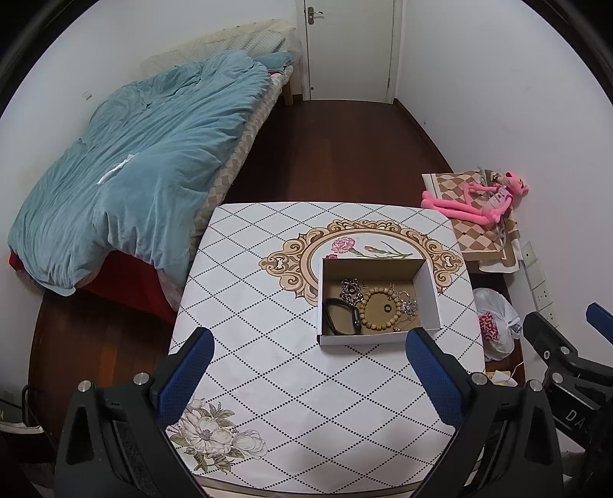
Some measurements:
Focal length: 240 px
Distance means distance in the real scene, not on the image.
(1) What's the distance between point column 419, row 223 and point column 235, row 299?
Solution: 0.414 m
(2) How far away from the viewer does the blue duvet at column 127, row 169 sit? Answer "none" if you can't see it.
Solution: 0.375 m
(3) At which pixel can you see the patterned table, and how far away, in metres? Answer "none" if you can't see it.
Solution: column 268, row 368, 0.337 m
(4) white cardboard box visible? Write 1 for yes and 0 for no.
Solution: 1
